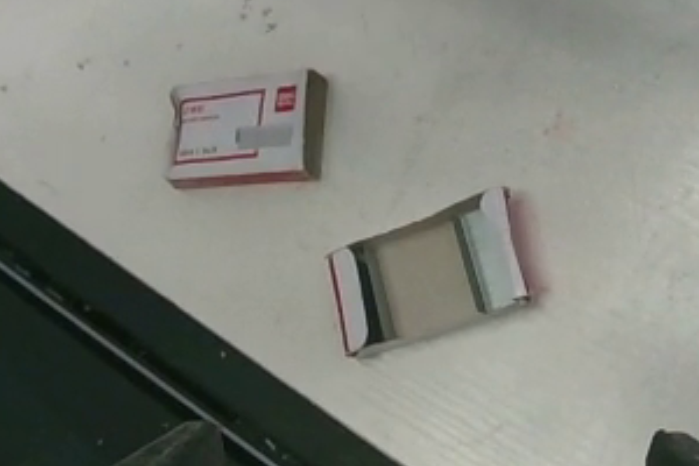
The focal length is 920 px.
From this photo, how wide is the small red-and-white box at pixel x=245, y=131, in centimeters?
Roughly 4.2 centimeters.

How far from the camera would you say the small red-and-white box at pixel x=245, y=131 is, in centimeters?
Maybe 34.4 centimeters.

